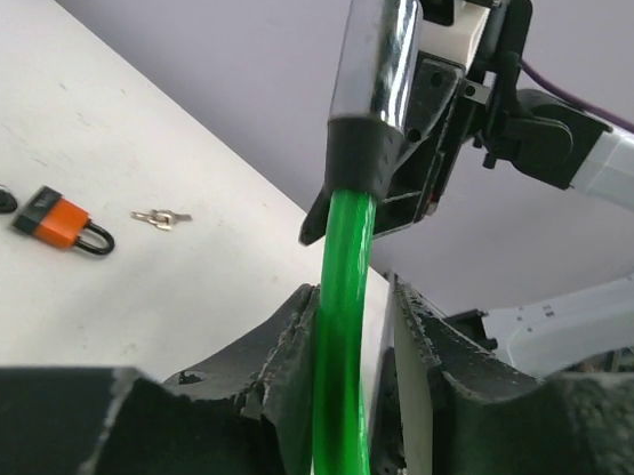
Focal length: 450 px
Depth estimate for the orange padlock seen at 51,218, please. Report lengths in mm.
The camera is 355 mm from the orange padlock seen at 51,218.

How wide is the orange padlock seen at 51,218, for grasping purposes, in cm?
I'd put it at 4 cm.

